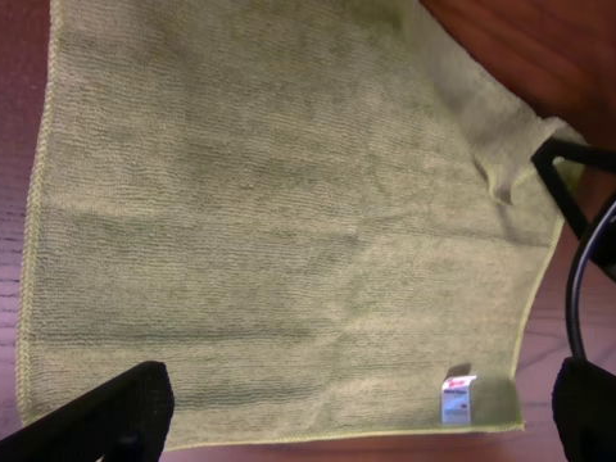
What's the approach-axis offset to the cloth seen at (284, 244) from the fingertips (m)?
The cloth seen at (284, 244): 0.13 metres.
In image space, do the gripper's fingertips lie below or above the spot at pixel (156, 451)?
In the photo, the gripper's fingertips are above the spot at pixel (156, 451).
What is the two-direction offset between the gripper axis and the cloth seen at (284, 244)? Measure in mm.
Aligning the claw with the cloth seen at (284, 244) in gripper coordinates takes 38 millimetres to the left and 35 millimetres down.
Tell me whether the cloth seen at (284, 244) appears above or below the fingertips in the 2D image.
In the 2D image, the cloth seen at (284, 244) is above the fingertips.
